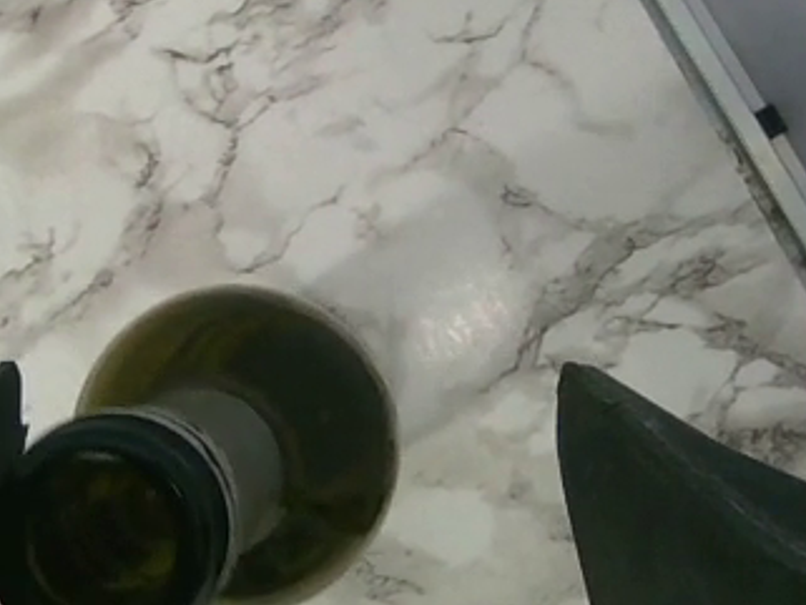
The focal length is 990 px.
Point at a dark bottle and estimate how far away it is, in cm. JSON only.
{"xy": [219, 473], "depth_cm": 11.9}
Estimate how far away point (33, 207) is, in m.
0.413
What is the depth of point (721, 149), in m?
0.401
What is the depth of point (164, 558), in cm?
11.4
